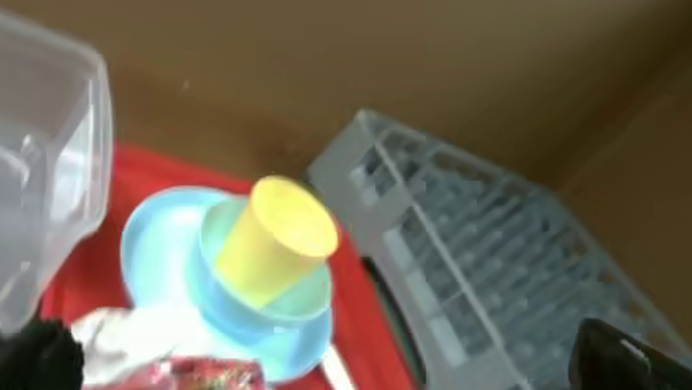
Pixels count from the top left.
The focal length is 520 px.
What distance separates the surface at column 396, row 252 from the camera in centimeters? Looks like 50.8cm.
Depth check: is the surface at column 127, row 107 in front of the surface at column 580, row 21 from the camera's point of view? yes
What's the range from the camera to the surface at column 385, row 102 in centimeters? About 76.8cm.
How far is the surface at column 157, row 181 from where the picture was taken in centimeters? Roughly 44.9cm from the viewpoint.
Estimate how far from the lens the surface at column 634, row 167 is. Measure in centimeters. I'd say 89.8cm.
